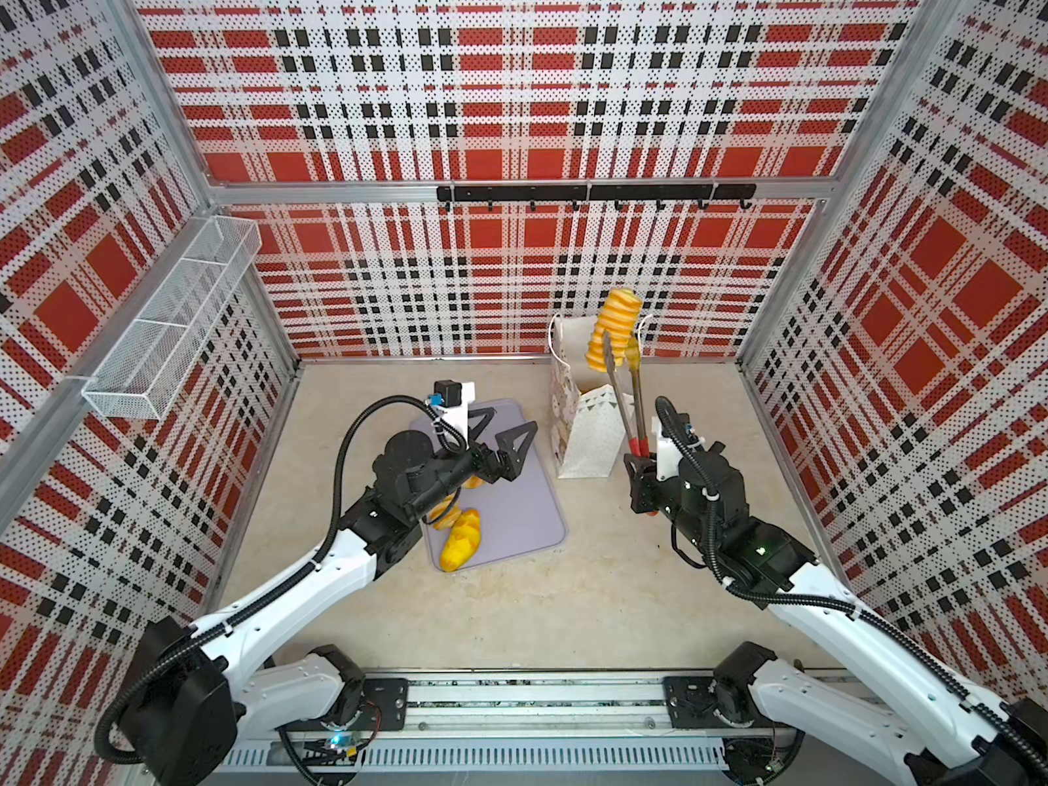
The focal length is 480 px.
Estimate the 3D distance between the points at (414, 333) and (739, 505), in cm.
89.4
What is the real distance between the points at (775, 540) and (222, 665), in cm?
56.7
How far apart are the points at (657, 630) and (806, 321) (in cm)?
72.3
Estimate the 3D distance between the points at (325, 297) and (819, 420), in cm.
112.1
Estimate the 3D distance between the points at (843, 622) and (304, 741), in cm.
73.9
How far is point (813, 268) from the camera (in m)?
1.015
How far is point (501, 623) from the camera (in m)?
0.839
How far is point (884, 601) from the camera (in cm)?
83.8
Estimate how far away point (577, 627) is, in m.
0.826
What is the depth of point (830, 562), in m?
0.944
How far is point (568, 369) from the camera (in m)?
0.849
